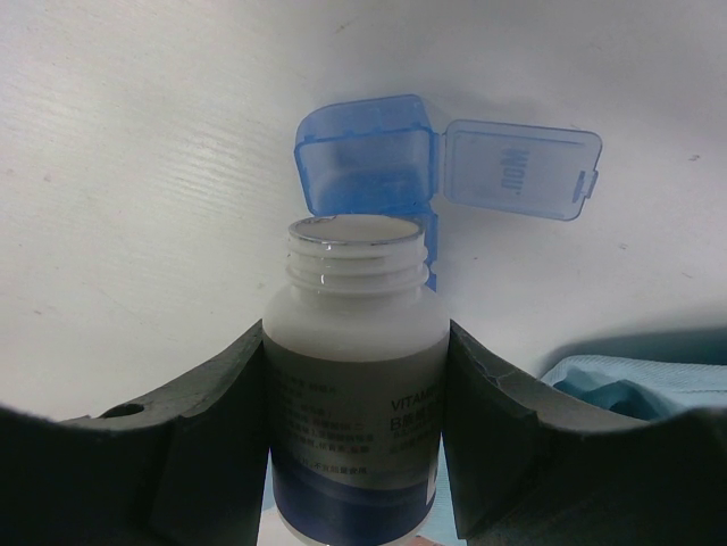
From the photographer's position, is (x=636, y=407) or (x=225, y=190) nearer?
(x=225, y=190)

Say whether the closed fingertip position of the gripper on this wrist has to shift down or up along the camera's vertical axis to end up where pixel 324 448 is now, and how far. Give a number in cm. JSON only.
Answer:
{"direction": "down", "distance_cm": 2.4}

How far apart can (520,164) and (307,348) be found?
0.236 ft

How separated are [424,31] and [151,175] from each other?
98 millimetres

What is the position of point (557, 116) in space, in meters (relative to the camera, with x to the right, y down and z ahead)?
(0.061, -0.050, 0.138)

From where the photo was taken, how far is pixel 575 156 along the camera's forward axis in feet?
0.357

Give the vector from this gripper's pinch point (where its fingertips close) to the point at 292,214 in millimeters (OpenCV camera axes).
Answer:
(-24, -39, 14)

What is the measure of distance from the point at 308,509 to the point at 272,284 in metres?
0.100

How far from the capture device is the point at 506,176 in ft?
0.391

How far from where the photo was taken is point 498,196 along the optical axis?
125 millimetres

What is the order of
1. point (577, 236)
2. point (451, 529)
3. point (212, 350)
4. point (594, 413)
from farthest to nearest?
1. point (451, 529)
2. point (212, 350)
3. point (577, 236)
4. point (594, 413)

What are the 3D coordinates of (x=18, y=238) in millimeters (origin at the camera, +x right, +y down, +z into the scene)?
(-130, -14, 166)

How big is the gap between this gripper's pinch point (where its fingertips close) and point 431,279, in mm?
54

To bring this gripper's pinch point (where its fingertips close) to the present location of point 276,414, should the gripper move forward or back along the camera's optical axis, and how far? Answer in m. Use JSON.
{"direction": "back", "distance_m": 0.036}

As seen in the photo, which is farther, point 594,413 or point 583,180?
point 583,180

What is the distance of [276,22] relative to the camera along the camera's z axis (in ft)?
0.378

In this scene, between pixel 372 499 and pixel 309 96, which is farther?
pixel 309 96

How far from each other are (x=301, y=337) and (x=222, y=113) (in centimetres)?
7.6

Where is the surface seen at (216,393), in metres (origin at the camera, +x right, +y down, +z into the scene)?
(-0.028, 0.023, 0.085)

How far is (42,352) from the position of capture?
0.727 ft

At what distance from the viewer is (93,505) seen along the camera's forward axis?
0.167ft

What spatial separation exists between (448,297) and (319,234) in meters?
0.113

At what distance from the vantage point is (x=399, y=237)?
102mm

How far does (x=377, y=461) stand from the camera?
0.105 meters

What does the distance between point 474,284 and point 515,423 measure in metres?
0.130

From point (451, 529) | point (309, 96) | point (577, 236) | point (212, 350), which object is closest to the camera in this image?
point (309, 96)

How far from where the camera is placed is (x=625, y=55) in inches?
4.93
